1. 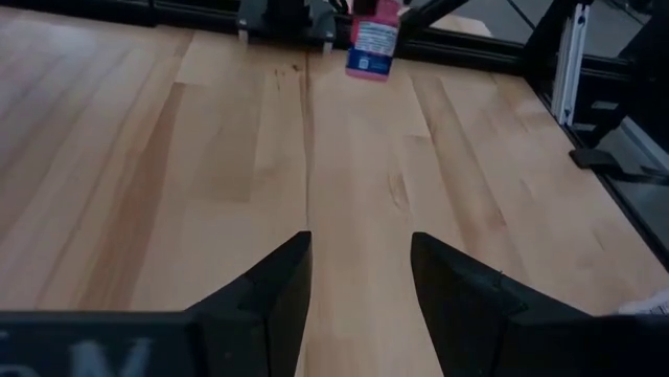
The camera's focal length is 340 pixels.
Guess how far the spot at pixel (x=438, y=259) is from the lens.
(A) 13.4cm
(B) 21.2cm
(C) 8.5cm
(C) 8.5cm

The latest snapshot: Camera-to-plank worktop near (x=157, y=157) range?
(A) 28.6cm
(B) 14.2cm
(A) 28.6cm

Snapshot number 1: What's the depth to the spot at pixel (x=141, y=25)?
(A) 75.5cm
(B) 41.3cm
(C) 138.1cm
(B) 41.3cm

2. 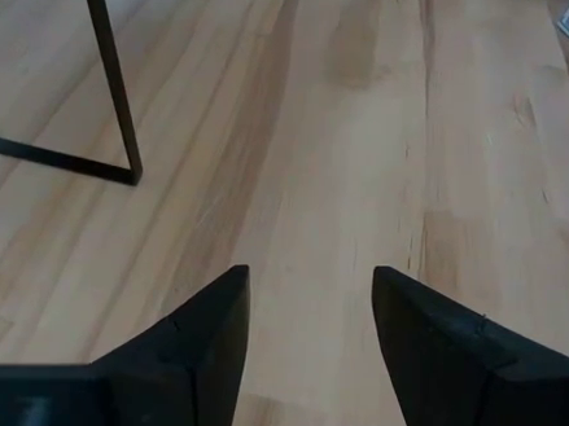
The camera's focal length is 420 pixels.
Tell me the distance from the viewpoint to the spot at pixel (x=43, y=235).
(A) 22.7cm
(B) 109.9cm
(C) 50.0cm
(A) 22.7cm

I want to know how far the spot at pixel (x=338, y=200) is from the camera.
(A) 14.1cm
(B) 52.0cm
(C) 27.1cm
(C) 27.1cm

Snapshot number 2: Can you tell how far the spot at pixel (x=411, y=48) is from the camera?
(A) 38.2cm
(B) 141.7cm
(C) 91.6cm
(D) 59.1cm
(A) 38.2cm

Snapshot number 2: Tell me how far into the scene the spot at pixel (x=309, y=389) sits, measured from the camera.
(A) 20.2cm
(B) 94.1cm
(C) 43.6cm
(A) 20.2cm

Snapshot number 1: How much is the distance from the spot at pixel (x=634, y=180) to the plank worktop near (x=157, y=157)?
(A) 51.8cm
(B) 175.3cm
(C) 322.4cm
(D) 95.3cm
(A) 51.8cm

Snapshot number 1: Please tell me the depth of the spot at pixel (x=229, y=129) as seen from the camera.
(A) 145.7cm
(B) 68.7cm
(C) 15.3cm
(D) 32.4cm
(D) 32.4cm

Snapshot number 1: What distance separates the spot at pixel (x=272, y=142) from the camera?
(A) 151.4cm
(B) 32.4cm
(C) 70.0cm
(B) 32.4cm

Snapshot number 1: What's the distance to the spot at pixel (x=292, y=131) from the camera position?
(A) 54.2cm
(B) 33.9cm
(B) 33.9cm

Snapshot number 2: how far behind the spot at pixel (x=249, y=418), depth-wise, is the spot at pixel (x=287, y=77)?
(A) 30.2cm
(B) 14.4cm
(B) 14.4cm

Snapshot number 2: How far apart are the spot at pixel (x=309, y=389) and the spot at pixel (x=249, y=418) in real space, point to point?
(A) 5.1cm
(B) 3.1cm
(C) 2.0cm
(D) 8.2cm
(B) 3.1cm

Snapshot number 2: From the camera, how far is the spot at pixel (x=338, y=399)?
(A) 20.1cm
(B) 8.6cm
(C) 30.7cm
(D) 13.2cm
(A) 20.1cm

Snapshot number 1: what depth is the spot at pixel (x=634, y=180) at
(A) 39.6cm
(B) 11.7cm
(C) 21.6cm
(A) 39.6cm

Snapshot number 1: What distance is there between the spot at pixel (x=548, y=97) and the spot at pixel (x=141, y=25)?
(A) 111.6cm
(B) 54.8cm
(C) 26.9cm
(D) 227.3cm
(B) 54.8cm

